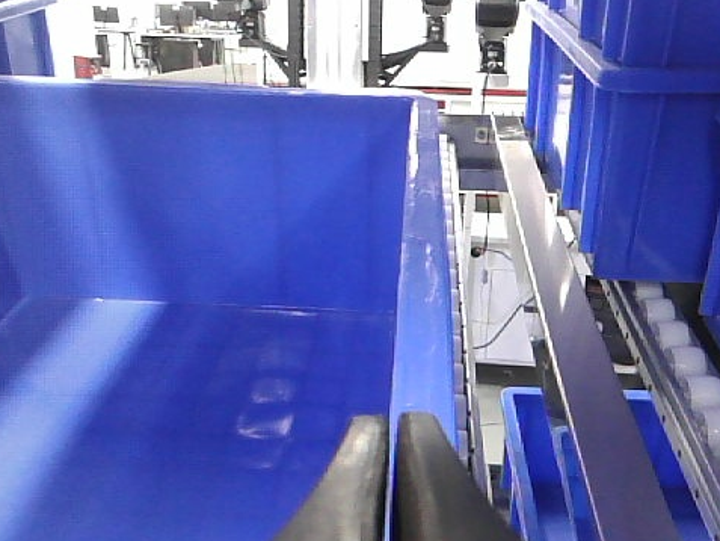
Input: Quick one: the surface at (698, 337) or the surface at (313, 440), which is farther out from the camera?
Output: the surface at (698, 337)
Input: What's the depth to the surface at (497, 53)?
Output: approximately 185.2 centimeters
Input: The surface at (204, 342) is how far from the camera?
Output: approximately 54.5 centimeters
